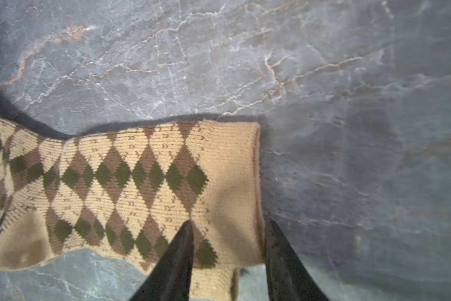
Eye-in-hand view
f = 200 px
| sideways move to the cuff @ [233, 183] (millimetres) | right 3 |
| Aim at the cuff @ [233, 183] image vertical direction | up |
